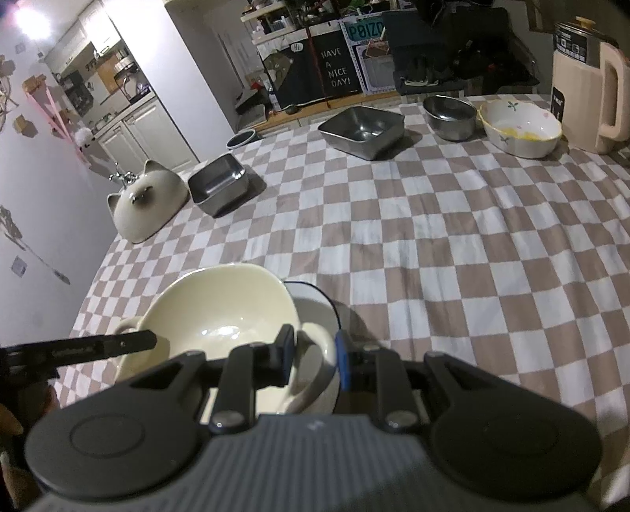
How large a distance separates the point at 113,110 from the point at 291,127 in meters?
2.073

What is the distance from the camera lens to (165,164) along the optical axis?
2.343 metres

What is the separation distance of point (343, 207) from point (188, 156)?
2.401 m

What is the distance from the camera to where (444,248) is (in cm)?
29.8

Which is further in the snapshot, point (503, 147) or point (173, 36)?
point (173, 36)

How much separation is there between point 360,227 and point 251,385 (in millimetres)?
305

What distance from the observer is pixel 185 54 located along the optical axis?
1.509m

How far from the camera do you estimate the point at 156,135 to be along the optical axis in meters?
2.081

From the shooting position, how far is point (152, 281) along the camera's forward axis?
441 millimetres

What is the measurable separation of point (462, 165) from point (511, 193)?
8.8cm

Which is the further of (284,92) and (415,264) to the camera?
(284,92)

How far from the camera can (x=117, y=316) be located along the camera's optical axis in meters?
0.421

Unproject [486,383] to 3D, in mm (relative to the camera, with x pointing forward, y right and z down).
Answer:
(66, 47, 32)

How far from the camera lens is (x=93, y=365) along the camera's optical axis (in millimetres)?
370

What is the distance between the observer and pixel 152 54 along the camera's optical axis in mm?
1458

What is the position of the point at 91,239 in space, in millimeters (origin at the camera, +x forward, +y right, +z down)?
(938, -916, -120)

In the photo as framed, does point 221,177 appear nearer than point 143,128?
Yes

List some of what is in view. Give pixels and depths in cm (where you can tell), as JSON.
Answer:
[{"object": "cream two-handled bowl", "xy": [221, 310], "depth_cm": 23.7}, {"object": "upturned cat-faced ceramic bowl", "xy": [145, 205], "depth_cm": 49.6}, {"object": "round steel bowl", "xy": [449, 112], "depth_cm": 42.6}, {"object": "floral bowl", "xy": [519, 128], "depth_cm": 37.3}, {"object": "beige kettle", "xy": [582, 98]}]
